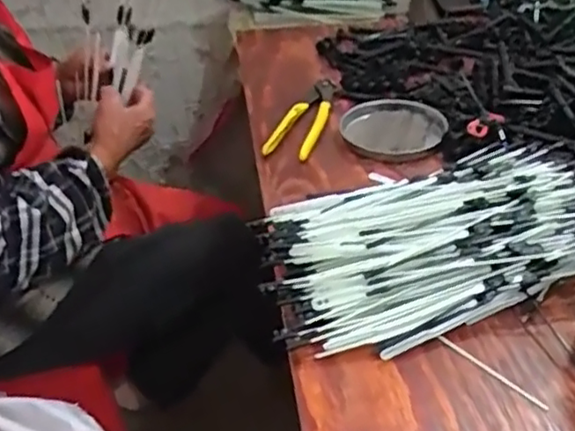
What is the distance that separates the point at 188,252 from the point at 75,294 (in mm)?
149

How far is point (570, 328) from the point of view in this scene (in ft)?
1.817

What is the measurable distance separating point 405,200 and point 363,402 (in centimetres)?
21.6

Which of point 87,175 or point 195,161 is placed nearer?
point 87,175

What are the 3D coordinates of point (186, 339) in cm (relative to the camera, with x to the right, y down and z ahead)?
(-14.5, 17.9, 93.9)

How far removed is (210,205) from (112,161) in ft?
0.815

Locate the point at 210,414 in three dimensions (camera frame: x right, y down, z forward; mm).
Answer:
(-130, 336, 1099)

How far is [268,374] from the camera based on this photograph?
111.7cm

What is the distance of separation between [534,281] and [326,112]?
404 millimetres

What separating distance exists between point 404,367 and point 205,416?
657mm

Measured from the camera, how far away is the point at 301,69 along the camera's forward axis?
96.0 centimetres

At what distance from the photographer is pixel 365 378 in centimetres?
51.0

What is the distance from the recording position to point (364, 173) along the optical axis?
0.763m

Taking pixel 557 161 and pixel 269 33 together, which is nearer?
pixel 557 161

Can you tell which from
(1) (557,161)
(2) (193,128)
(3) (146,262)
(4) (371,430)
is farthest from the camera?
(2) (193,128)

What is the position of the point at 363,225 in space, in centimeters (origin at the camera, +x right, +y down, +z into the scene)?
(6.9, 0.9, 58.8)

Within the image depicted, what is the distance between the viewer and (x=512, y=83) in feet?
2.699

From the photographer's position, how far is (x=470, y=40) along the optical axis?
101.7 centimetres

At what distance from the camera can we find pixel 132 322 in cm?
88.4

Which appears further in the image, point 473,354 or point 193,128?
point 193,128

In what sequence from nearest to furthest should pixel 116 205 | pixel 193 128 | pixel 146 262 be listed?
pixel 146 262, pixel 116 205, pixel 193 128

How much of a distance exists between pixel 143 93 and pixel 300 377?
0.514 metres

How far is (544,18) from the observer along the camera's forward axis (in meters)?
1.043
